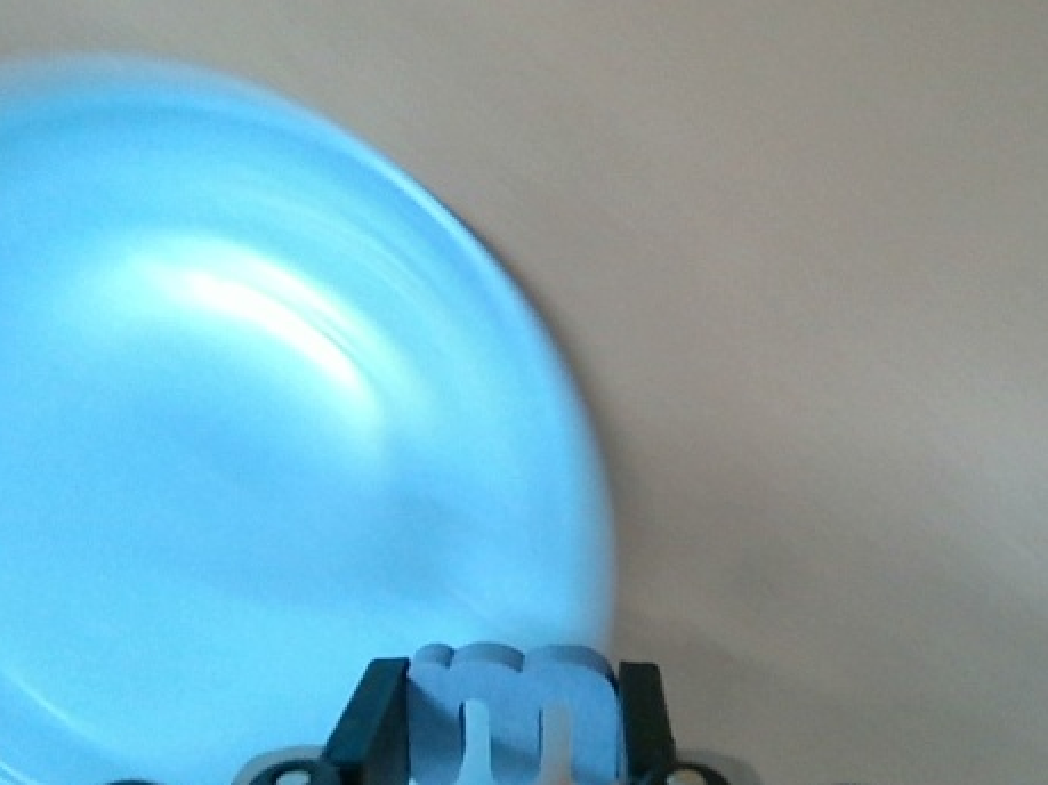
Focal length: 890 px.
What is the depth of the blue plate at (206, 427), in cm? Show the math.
Actual span ≈ 17.0 cm
Opposite edges: (33, 65), (248, 758)
Apparent span = √((248 - 33)² + (758 - 65)²) = 726 px
Depth = focal length · actual span / apparent span = 890 · 17.0 / 726 = 20.8 cm
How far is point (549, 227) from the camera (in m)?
0.207
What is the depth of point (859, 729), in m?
0.217
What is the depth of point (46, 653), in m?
0.210
